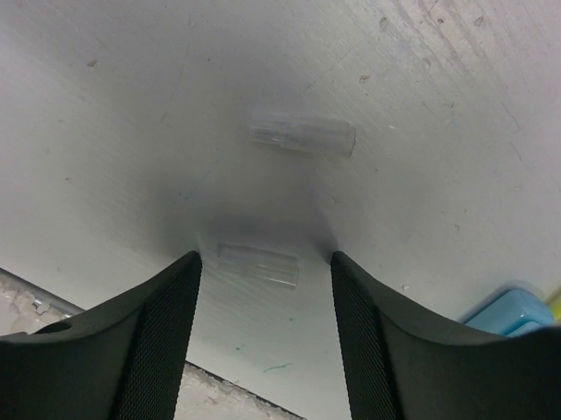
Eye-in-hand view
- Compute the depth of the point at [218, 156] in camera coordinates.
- 125 mm.
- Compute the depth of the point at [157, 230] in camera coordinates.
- 143 mm.
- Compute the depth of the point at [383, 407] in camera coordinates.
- 75 mm.
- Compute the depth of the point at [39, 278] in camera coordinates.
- 158 mm.
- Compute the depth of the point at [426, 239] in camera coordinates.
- 143 mm.
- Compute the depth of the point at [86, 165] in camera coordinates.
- 127 mm.
